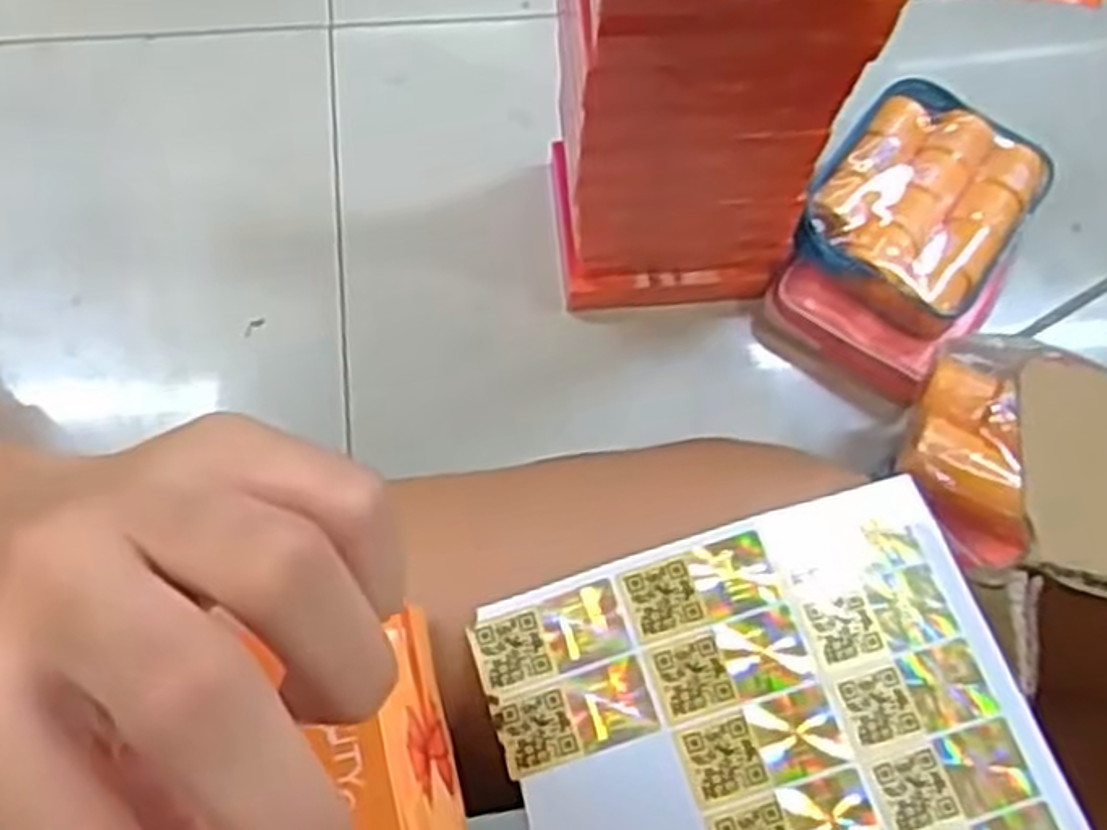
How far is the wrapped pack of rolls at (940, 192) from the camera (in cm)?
74.4
